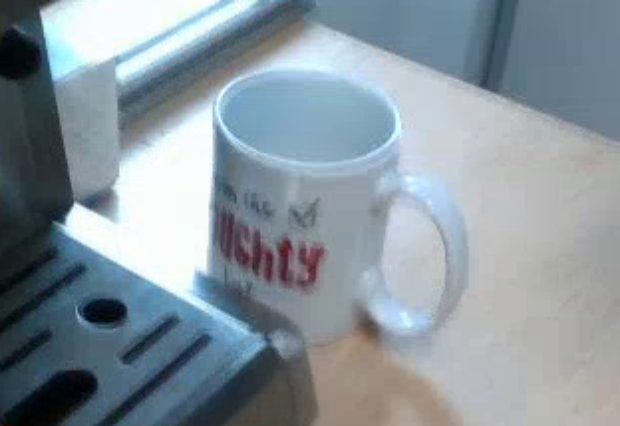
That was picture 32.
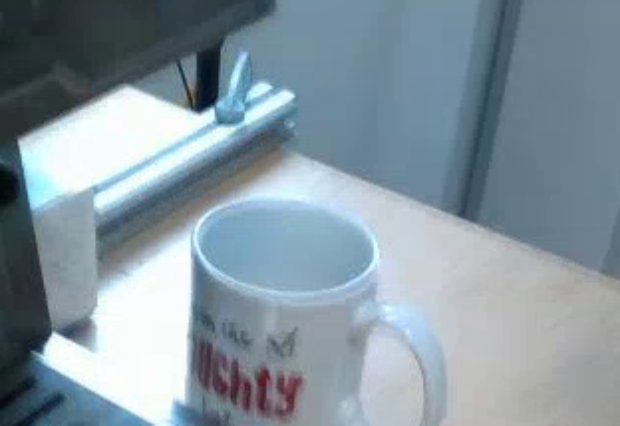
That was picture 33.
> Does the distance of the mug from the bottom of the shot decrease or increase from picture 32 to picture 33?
Decrease
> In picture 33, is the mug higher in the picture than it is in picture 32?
No
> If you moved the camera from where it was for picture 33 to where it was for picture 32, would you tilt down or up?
Down
